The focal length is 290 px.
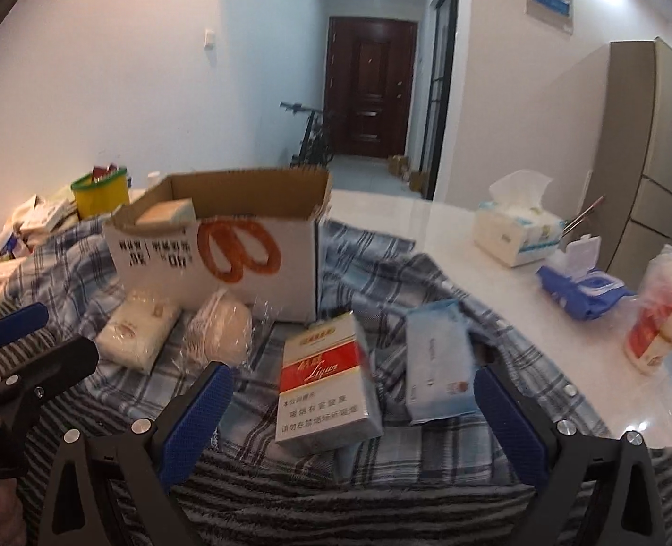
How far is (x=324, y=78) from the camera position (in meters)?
3.351

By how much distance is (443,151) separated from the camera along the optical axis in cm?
158.4

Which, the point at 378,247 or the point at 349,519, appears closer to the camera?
the point at 349,519

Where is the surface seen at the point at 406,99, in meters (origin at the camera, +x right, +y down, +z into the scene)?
(0.935, -2.402, 3.407)

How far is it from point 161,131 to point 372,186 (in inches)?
92.13

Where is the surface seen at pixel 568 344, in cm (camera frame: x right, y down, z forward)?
(24.8, 7.5, 23.0)

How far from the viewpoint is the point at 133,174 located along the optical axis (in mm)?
827

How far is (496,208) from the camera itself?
1.165 feet

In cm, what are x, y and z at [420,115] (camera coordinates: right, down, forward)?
(97.2, -186.4, 297.0)

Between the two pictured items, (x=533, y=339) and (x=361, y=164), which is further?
(x=361, y=164)

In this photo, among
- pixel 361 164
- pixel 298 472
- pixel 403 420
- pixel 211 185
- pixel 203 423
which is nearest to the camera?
pixel 203 423

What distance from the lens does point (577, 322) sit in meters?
0.256

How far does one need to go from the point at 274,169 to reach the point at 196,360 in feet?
0.690

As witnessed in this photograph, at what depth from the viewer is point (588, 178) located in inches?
48.08

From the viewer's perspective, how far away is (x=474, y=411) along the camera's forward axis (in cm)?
13.9

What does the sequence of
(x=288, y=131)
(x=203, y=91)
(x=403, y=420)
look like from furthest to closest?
1. (x=288, y=131)
2. (x=203, y=91)
3. (x=403, y=420)

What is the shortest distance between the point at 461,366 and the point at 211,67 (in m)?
1.603

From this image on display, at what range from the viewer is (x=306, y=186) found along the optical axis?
0.999ft

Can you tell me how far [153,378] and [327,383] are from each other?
147 mm

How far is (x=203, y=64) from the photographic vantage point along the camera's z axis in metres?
1.023

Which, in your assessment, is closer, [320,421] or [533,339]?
[320,421]

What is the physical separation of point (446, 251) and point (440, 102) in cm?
238.7

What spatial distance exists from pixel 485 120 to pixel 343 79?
2922 mm
